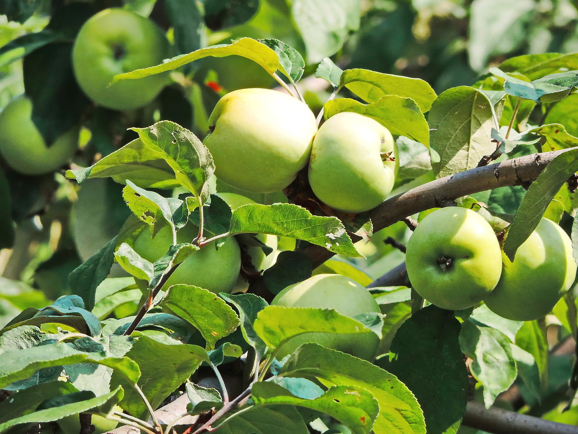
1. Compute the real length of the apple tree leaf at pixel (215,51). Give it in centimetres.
approximately 10.8 centimeters
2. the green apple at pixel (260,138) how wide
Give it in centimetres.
approximately 7.0 centimeters
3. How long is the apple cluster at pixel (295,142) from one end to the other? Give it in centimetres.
approximately 12.5 centimeters
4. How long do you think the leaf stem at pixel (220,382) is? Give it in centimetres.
approximately 2.6 centimeters
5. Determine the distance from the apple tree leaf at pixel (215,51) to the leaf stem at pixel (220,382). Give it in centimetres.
approximately 21.7 centimeters
